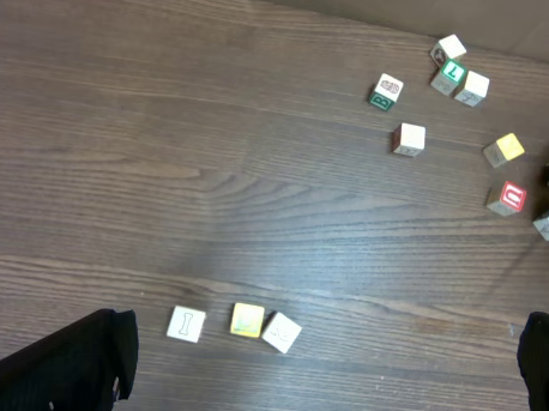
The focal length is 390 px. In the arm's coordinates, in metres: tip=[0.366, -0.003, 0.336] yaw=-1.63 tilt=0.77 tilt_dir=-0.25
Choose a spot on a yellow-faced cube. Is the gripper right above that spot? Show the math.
Yellow-faced cube: pixel (247, 313)
Spot straight below the gripper: (253, 317)
Error right in the image: about -0.006 m
Error up in the image: about 0.004 m
Image right, in the arm's axes = (cos(yaw), sin(yaw)) = (cos(-1.63), sin(-1.63)) = (-0.059, -0.998)
Image up, in the arm's axes = (-sin(yaw), cos(yaw)) = (0.998, -0.059)
Move = error right * image right + error up * image up = -0.006 * (-0.059, -0.998) + 0.004 * (0.998, -0.059) = (0.004, 0.006) m
Target = tip + move = (0.366, -0.003) + (0.004, 0.006) = (0.370, 0.003) m
Length of the move = sqrt(0.004^2 + 0.006^2) = 0.007 m
Lined up (within 0.02 m)? 0.007 < 0.02, so yes
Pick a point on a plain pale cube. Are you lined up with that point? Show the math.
Plain pale cube: pixel (282, 331)
Spot straight below the gripper: (253, 317)
Error right in the image: about 0.029 m
Error up in the image: about -0.013 m
Image right, in the arm's axes = (cos(yaw), sin(yaw)) = (cos(-1.63), sin(-1.63)) = (-0.059, -0.998)
Image up, in the arm's axes = (-sin(yaw), cos(yaw)) = (0.998, -0.059)
Move = error right * image right + error up * image up = 0.029 * (-0.059, -0.998) + (-0.013) * (0.998, -0.059) = (-0.015, -0.028) m
Target = tip + move = (0.366, -0.003) + (-0.015, -0.028) = (0.351, -0.031) m
Length of the move = sqrt((-0.015)^2 + (-0.028)^2) = 0.032 m
Lined up (within 0.02 m)? 0.032 >= 0.02, so no
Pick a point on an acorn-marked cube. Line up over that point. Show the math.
Acorn-marked cube: pixel (382, 98)
Spot straight below the gripper: (253, 317)
Error right in the image: about 0.147 m
Error up in the image: about 0.265 m
Image right, in the arm's axes = (cos(yaw), sin(yaw)) = (cos(-1.63), sin(-1.63)) = (-0.059, -0.998)
Image up, in the arm's axes = (-sin(yaw), cos(yaw)) = (0.998, -0.059)
Move = error right * image right + error up * image up = 0.147 * (-0.059, -0.998) + 0.265 * (0.998, -0.059) = (0.256, -0.162) m
Target = tip + move = (0.366, -0.003) + (0.256, -0.162) = (0.622, -0.165) m
Length of the move = sqrt(0.256^2 + (-0.162)^2) = 0.303 m
Lined up before moving (within 0.02 m)? 0.303 >= 0.02, so no
